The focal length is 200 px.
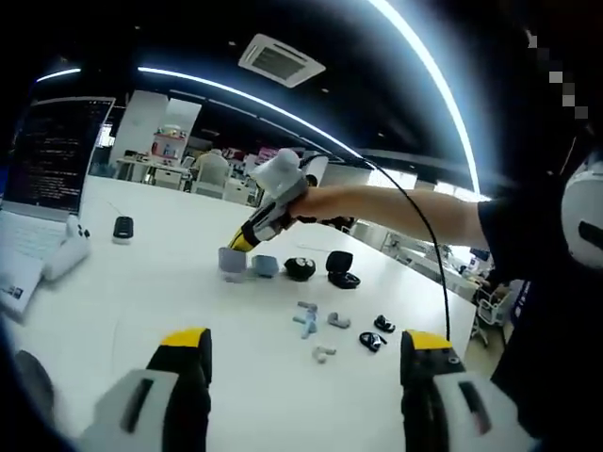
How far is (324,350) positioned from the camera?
8.48 inches

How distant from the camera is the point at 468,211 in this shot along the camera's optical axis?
0.816ft

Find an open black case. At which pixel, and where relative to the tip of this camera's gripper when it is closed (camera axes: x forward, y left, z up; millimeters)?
[343, 267], offset (367, -96, -28)

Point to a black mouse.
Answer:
(122, 228)

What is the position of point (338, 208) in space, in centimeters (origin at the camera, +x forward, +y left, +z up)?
(32.3, -5.4, 4.7)

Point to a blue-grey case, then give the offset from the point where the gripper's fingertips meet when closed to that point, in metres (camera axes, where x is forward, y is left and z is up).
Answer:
[265, 266], offset (0.244, 0.075, -0.005)

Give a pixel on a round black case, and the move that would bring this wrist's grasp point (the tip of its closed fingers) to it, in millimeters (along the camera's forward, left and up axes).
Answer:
[299, 269], offset (281, 12, -17)

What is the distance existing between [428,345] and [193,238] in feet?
1.521

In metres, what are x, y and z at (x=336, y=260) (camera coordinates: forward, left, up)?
(0.477, -0.074, -0.057)

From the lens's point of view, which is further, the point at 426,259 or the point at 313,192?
the point at 426,259

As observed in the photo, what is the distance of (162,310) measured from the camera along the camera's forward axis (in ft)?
0.584

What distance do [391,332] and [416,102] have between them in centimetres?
301.5

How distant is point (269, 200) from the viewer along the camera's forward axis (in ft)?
1.147

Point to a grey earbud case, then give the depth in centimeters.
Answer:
(230, 260), 32.7 centimeters

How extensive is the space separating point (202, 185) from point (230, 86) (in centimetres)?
225.5

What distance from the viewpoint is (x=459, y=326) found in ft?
1.299

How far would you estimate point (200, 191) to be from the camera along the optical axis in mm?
2274

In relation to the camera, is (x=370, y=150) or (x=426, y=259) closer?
(x=426, y=259)

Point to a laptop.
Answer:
[47,160]

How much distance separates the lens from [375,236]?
5.110 metres

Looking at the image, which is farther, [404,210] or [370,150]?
[370,150]

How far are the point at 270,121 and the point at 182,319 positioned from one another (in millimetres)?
5531

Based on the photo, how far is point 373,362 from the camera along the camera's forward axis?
0.723 feet
